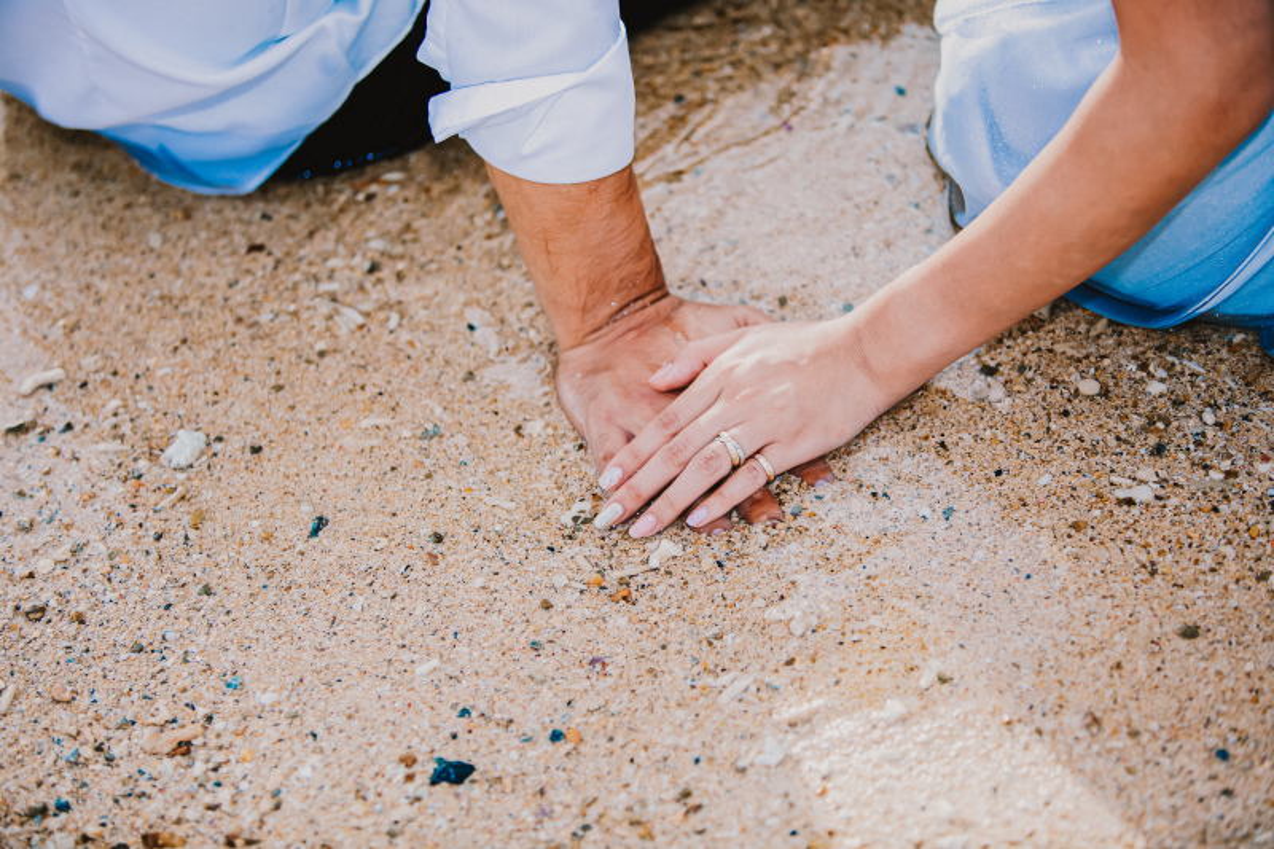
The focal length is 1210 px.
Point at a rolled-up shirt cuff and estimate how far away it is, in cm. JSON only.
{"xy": [548, 120], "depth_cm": 67.2}
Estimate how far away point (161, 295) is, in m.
0.86
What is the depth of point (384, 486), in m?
0.74
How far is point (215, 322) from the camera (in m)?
0.84
